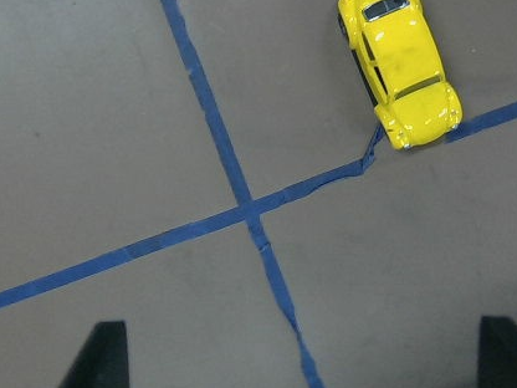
jaw alignment to the car:
5.9 centimeters right, 9.9 centimeters up
measured depth of the car:
32.8 centimeters
